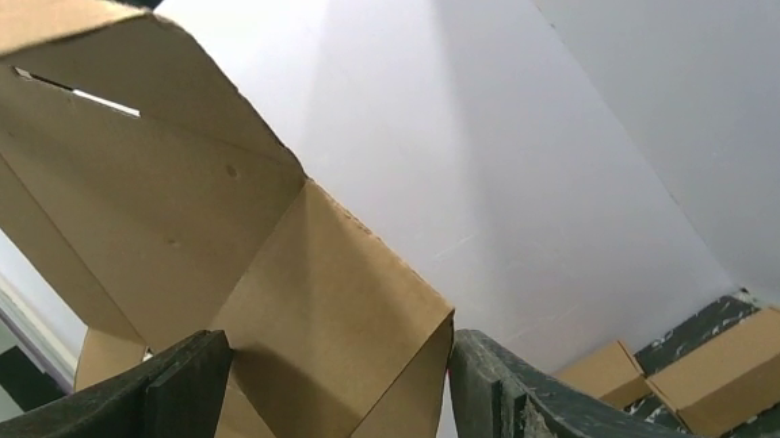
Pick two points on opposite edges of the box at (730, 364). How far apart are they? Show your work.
Real size ≈ 10.7 cm
Edge pixels: (714, 338), (760, 411)
Size in pixels = sqrt((760 - 714)^2 + (411 - 338)^2) = 86 px
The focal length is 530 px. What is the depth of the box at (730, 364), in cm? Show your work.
Distance = focal length * real size / size in pixels = 530 * 10.7 / 86 = 65.9 cm
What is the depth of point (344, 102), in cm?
86.9
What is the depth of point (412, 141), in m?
0.871
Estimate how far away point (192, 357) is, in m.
0.129
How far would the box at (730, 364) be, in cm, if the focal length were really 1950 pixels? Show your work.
Distance = focal length * real size / size in pixels = 1950 * 10.7 / 86 = 242.6 cm
